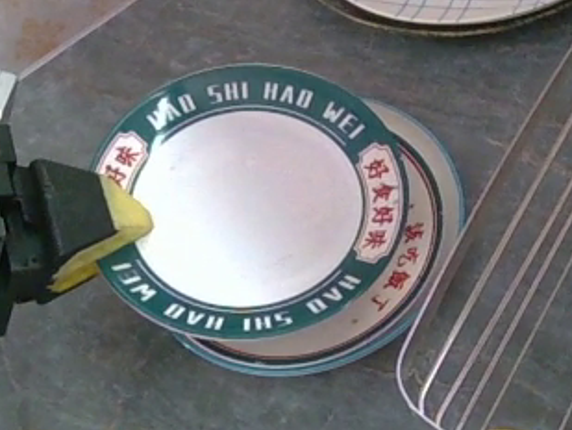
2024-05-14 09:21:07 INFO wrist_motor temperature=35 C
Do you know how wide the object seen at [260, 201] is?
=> It measures about 14.6 cm.
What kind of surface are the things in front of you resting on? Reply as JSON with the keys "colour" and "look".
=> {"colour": "dark grey", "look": "flat and mottled, like stone or slate"}
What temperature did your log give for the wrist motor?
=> 35 C
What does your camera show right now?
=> My gripper is at the edge of a plate with lettering around its rim, which overlaps another plate below it, with part of another dish and a clear, ridged object nearby.
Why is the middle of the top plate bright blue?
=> The middle of the top plate is actually plain white, not bright blue.
